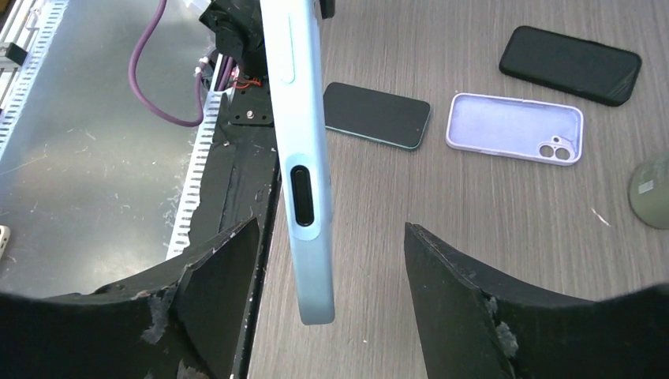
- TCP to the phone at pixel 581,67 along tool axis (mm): 302
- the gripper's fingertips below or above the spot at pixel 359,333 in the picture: above
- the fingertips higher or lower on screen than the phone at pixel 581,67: lower
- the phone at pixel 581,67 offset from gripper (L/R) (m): 0.31 to the right
